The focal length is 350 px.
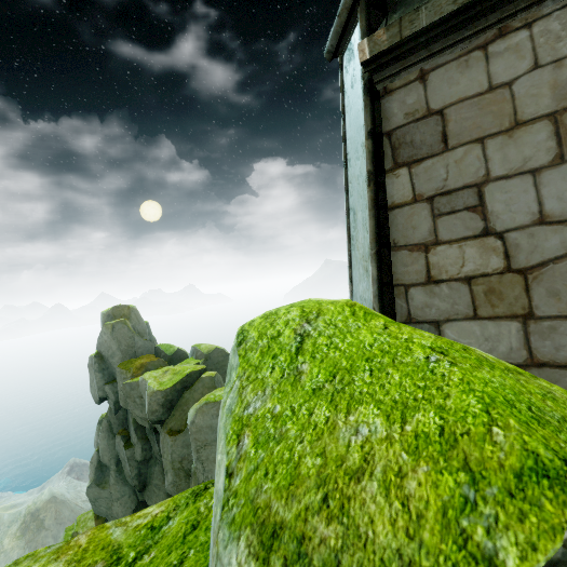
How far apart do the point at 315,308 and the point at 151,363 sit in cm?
2108

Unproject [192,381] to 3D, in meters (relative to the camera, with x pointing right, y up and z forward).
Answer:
(-4.67, -4.98, 17.44)

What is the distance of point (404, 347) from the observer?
4.11 ft

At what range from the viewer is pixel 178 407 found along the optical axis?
1672cm

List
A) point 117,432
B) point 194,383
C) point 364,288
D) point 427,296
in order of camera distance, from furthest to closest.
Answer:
1. point 117,432
2. point 194,383
3. point 364,288
4. point 427,296

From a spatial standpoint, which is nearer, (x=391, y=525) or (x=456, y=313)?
(x=391, y=525)

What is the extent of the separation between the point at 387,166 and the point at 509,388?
268cm

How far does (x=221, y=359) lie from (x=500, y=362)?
66.7ft

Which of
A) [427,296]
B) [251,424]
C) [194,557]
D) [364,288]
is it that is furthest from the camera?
[364,288]

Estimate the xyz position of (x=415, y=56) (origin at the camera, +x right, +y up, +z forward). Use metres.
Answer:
(1.14, 1.98, 3.04)

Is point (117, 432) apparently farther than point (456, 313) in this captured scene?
Yes

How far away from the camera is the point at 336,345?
4.59ft

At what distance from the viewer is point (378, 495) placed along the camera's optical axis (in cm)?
84

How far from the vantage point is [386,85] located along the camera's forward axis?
3264 mm

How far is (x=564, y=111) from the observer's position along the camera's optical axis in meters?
2.51

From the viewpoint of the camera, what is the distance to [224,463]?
3.67ft

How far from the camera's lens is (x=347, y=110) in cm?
388

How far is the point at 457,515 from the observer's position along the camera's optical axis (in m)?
0.75

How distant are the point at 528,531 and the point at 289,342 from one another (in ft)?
3.13

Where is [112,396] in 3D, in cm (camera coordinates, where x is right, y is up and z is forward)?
(-1092, -720, 2152)

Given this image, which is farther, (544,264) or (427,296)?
(427,296)

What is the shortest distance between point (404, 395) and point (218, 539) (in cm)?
64

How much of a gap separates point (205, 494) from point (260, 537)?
1279 mm
